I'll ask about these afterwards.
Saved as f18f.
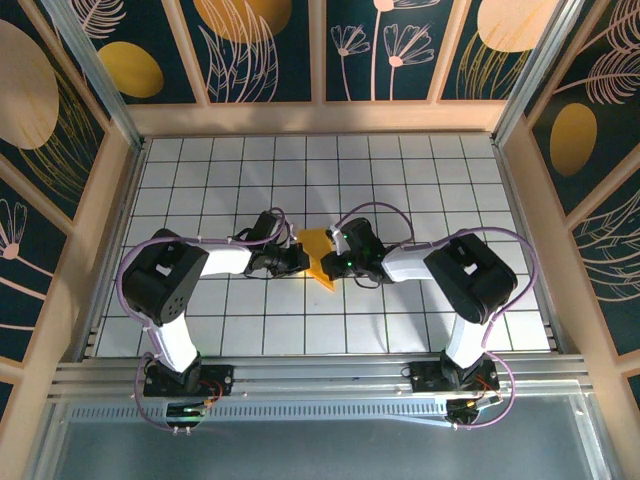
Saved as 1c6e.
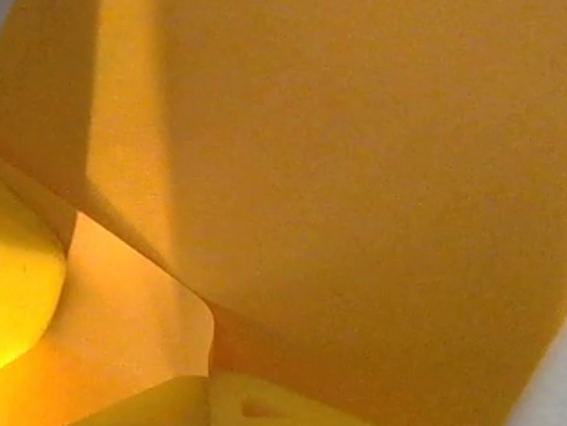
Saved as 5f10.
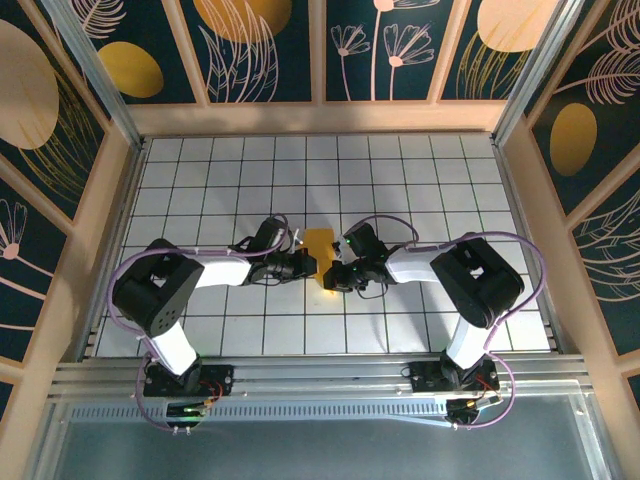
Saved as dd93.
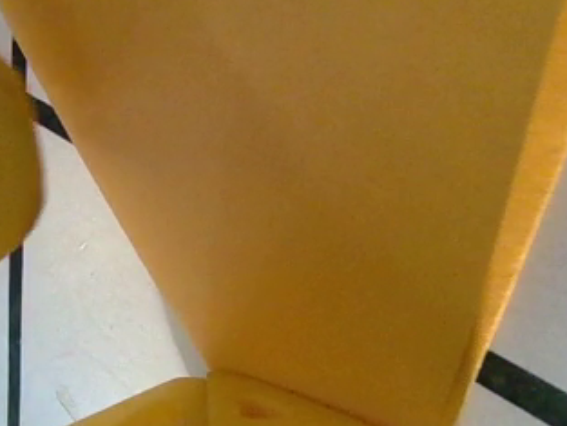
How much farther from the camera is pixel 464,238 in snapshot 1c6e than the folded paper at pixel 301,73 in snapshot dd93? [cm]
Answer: 2.3 cm
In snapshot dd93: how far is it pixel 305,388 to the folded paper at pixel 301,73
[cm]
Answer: 3.7 cm
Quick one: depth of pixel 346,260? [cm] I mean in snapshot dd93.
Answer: 7.2 cm
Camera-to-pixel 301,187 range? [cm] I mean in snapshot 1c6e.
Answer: 9.7 cm
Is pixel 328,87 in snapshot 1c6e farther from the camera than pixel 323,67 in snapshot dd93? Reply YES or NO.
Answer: YES
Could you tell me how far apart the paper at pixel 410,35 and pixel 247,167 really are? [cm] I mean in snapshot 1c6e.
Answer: 2.8 cm
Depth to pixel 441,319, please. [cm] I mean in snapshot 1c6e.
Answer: 8.9 cm
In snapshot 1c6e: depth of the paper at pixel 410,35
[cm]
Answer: 9.2 cm
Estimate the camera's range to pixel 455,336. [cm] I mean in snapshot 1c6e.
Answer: 8.9 cm
